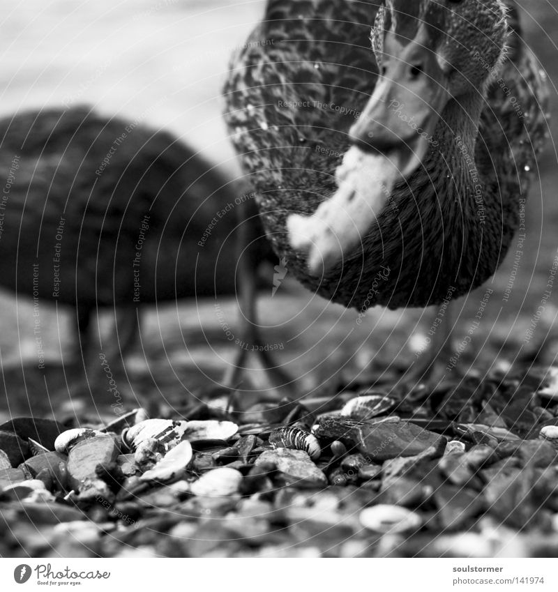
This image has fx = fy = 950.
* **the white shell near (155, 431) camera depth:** 39 cm
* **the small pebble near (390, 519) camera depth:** 34 cm
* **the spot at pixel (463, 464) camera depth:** 35 cm
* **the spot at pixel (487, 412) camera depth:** 40 cm
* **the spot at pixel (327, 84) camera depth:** 40 cm
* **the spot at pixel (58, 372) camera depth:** 57 cm
